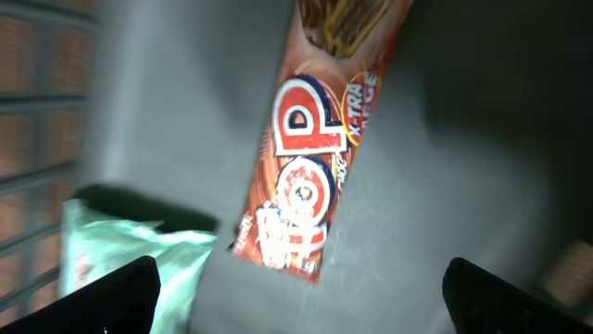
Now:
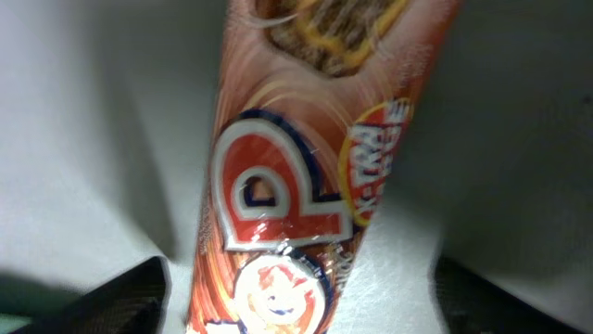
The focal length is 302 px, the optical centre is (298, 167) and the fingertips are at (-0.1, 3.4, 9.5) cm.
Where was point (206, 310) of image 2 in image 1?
[258, 199]
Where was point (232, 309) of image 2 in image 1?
[274, 195]
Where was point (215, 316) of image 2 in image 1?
[264, 202]
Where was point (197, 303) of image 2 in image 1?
[253, 197]
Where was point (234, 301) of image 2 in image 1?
[277, 190]
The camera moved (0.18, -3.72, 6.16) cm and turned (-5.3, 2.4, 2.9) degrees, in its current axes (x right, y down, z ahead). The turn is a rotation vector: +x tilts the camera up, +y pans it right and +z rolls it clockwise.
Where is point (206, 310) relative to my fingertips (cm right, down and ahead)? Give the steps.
Match in image 1: (258, 199)
Lens distortion: small
With the camera's turn undone = (258, 199) rotated by (5.3, -2.4, -2.9) degrees = (246, 173)
Parallax in y = 173 - 310 = -137 px
Pixels from centre = 173 - 167 = 6 px
Depth = (focal length * move down - pixels from centre * move ahead) / parallax = (302 * (-3.72) - 6 * 6.16) / (-137) = (-1123.44 - 36.96) / (-137) = -1160.4 / (-137) = 8.5 cm
Right of the camera = (x - centre x) * depth / focal length = (206 - 298) * 8.5 / 302 = -2.6 cm
Down from the camera = (y - centre y) * depth / focal length = (310 - 167) * 8.5 / 302 = 4.0 cm
Offset = (right, down, depth) - fingertips = (-2.6, 4.0, 8.5) - (-0.1, 3.4, 9.5) = (-2.5, 0.6, -1.0) cm
Is that point where the fingertips would close? maybe
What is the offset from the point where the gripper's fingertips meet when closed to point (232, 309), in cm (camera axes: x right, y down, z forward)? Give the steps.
Match in image 1: (274, 195)
Lens distortion: small
With the camera's turn undone = (274, 195) rotated by (5.3, -2.4, -2.9) degrees = (262, 169)
Parallax in y = 169 - 309 = -140 px
Pixels from centre = 169 - 167 = 2 px
Depth = (focal length * move down - pixels from centre * move ahead) / parallax = (302 * (-3.72) - 2 * 6.16) / (-140) = (-1123.44 - 12.32) / (-140) = -1135.76 / (-140) = 8.1 cm
Right of the camera = (x - centre x) * depth / focal length = (232 - 298) * 8.1 / 302 = -1.8 cm
Down from the camera = (y - centre y) * depth / focal length = (309 - 167) * 8.1 / 302 = 3.8 cm
Offset = (right, down, depth) - fingertips = (-1.8, 3.8, 8.1) - (-0.1, 3.4, 9.5) = (-1.7, 0.4, -1.4) cm
Is that point where the fingertips would close? yes
